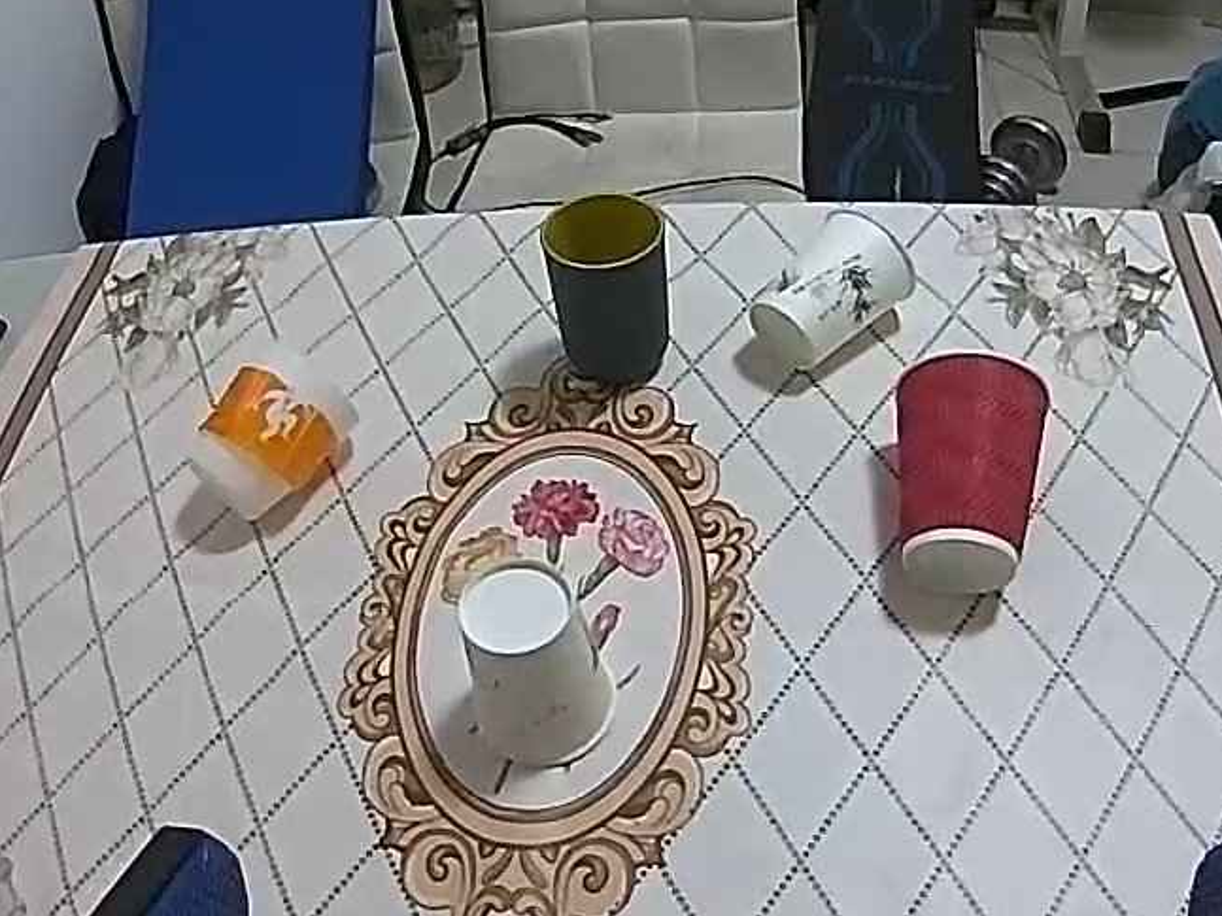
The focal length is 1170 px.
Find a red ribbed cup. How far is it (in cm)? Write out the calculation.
Position in the image: (969, 474)
Endpoints: (972, 354), (972, 595)
Span in pixels = 595 - 354 = 241 px
Actual span ≈ 12.7 cm
Distance from the camera = focal length · actual span / span in pixels = 1170 · 12.7 / 241 = 61.7 cm
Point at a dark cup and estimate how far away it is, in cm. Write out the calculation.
Position in the image: (605, 286)
Endpoints: (600, 193), (609, 387)
Span in pixels = √((609 - 600)² + (387 - 193)²) = 194 px
Actual span ≈ 11.6 cm
Distance from the camera = focal length · actual span / span in pixels = 1170 · 11.6 / 194 = 70.0 cm
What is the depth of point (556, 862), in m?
0.526
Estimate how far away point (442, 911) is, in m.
0.511
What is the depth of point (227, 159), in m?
1.198
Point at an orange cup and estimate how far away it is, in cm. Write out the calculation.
Position in the image: (274, 431)
Endpoints: (233, 509), (311, 360)
Span in pixels = √((311 - 233)² + (509 - 360)²) = 168 px
Actual span ≈ 9.5 cm
Distance from the camera = focal length · actual span / span in pixels = 1170 · 9.5 / 168 = 66.2 cm
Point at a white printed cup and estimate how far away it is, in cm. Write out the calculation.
Position in the image: (831, 299)
Endpoints: (769, 354), (888, 235)
Span in pixels = √((888 - 769)² + (354 - 235)²) = 168 px
Actual span ≈ 10.2 cm
Distance from the camera = focal length · actual span / span in pixels = 1170 · 10.2 / 168 = 71.0 cm
